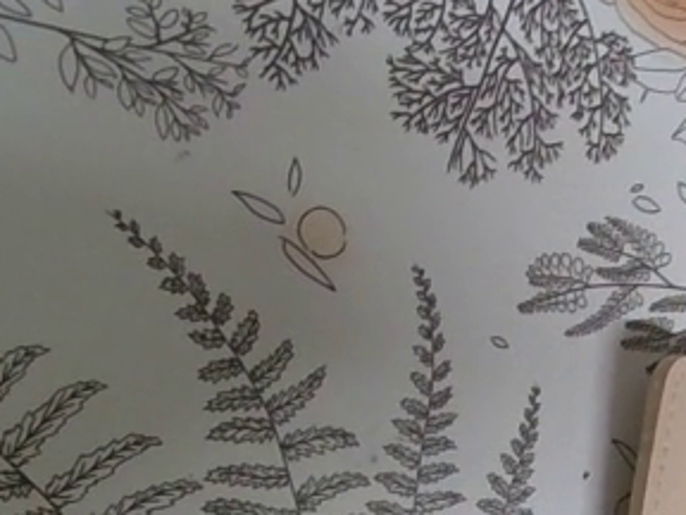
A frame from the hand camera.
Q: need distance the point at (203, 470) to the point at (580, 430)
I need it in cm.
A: 6.3 centimetres
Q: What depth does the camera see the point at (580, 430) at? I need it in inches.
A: 5.9 inches
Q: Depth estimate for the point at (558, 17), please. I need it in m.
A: 0.155 metres
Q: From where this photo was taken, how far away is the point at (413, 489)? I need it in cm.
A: 13.6 centimetres
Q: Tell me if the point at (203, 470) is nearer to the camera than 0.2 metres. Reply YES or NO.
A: YES
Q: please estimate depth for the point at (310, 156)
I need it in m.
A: 0.134 metres
